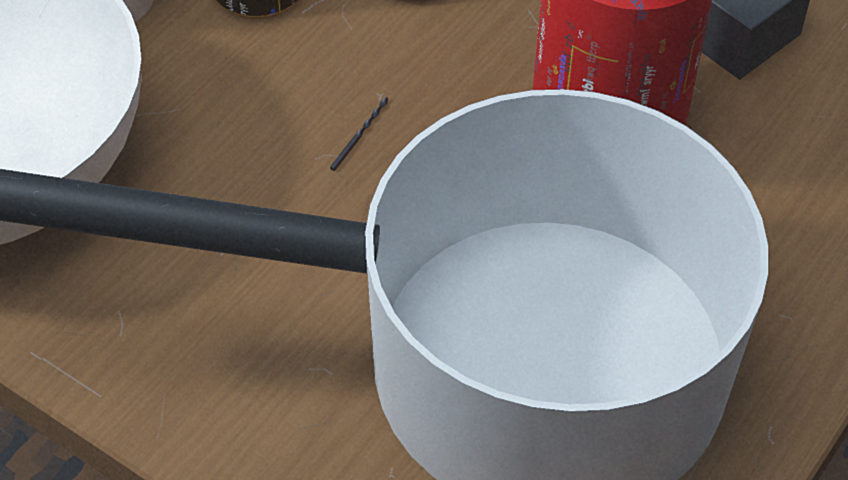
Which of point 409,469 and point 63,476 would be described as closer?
point 409,469

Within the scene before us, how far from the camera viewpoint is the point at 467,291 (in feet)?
2.67

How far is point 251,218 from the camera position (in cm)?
71.2

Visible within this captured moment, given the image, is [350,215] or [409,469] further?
[350,215]

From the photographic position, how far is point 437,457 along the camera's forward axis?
73.9cm

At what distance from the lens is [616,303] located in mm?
810

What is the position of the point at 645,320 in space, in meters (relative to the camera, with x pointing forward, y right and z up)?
(0.804, 0.105, -0.038)

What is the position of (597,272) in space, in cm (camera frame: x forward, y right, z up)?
(82.1, 8.4, -1.6)

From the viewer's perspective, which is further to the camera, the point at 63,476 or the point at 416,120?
the point at 63,476

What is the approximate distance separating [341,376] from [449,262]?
8.1cm

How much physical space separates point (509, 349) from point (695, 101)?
19.0cm

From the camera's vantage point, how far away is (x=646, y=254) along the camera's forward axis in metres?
0.83

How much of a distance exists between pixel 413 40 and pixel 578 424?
31.0 cm

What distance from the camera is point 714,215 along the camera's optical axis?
0.77m

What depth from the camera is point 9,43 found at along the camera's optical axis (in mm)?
883

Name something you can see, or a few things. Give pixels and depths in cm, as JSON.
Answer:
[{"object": "pot", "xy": [513, 281], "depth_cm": 81.7}]

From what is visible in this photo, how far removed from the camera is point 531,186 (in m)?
0.82

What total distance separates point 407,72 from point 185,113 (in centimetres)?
11.9
